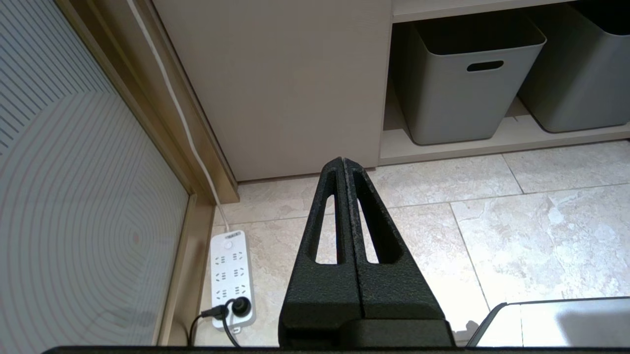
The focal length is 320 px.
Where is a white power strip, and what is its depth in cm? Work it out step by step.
Pixel: (232, 277)
Opposite edges: (224, 233), (236, 334)
Span in the image = sqrt((236 - 224)**2 + (334 - 233)**2) = 102 px
Actual span ~ 24.5 cm
Distance = focal length * actual span / span in the image = 320 * 24.5 / 102 = 76.9 cm
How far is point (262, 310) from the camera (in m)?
0.732
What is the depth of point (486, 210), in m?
0.836
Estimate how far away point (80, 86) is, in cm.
46.7
